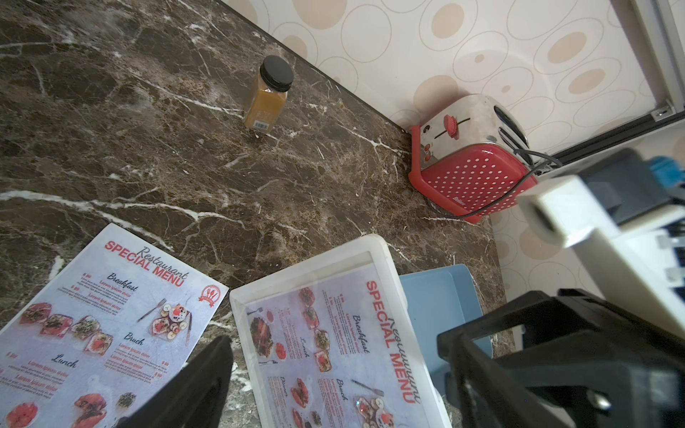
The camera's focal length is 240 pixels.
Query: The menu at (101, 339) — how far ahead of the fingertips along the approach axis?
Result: 0.089 meters or so.
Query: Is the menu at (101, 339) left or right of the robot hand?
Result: Pretty sure it's left.
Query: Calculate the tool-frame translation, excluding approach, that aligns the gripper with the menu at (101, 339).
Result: The gripper should go 0.225 meters to the left and 0.113 meters down.
